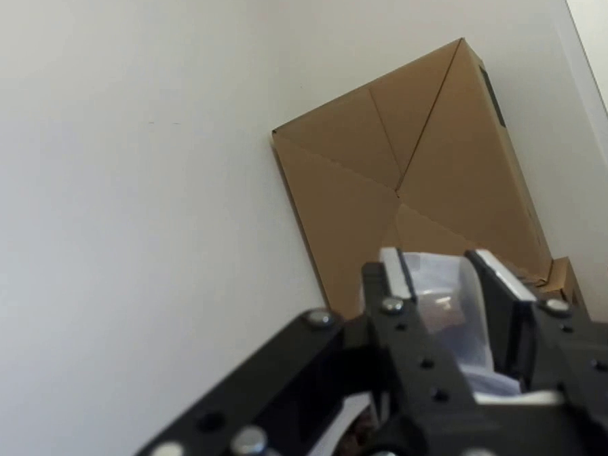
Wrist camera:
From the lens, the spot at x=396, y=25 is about 1230mm away.
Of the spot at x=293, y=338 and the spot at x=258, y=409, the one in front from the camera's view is the spot at x=258, y=409.
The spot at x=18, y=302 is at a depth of 600mm.
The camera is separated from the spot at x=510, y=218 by 1006mm.
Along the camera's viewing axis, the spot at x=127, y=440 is 713mm out.
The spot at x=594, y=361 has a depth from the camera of 94mm.
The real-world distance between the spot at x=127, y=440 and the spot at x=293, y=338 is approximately 700mm.
